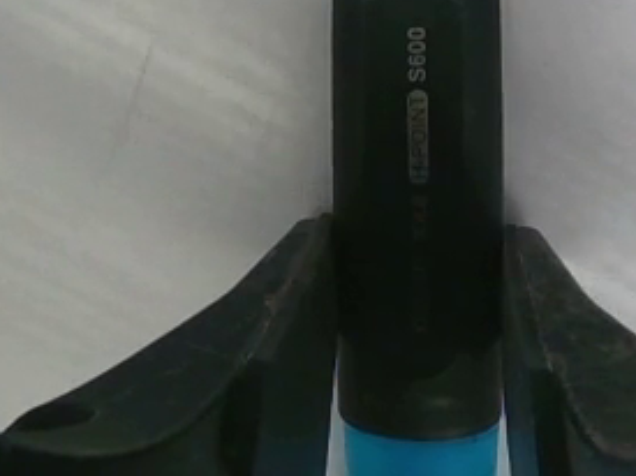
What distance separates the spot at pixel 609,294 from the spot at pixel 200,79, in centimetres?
7.6 centimetres

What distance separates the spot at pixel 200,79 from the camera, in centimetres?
14.2 centimetres

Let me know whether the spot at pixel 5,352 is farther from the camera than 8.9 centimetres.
yes

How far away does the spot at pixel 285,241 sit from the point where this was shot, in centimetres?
13.7 centimetres

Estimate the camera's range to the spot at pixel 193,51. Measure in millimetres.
140 millimetres

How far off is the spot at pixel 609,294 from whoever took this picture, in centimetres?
15.0 centimetres

